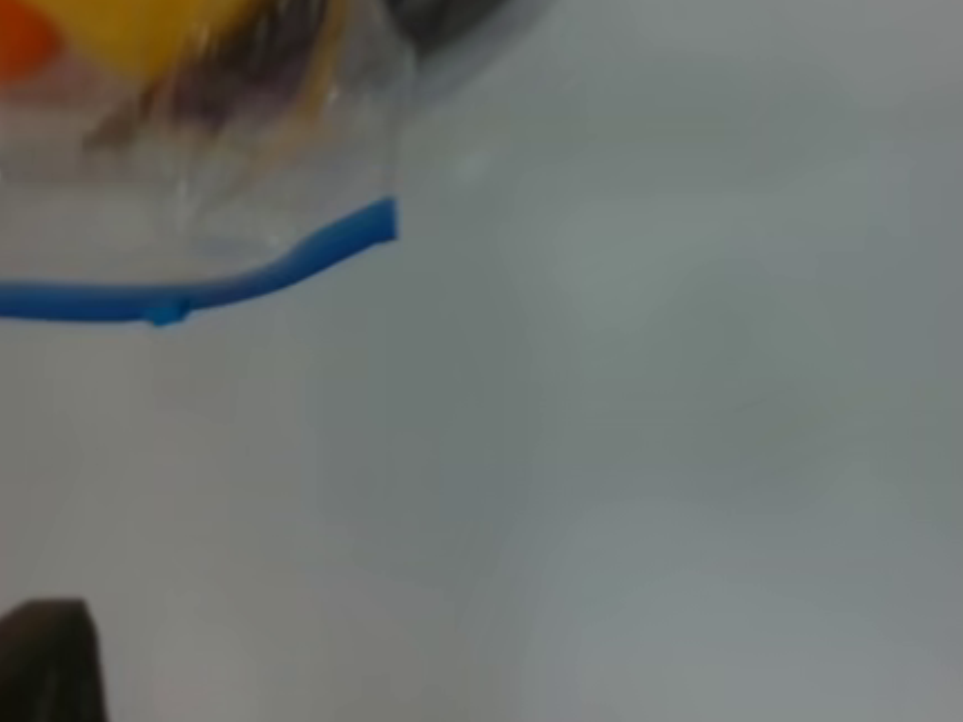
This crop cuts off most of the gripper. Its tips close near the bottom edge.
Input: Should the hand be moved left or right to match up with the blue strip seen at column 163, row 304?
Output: left
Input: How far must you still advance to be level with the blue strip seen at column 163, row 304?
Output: 30.9 cm
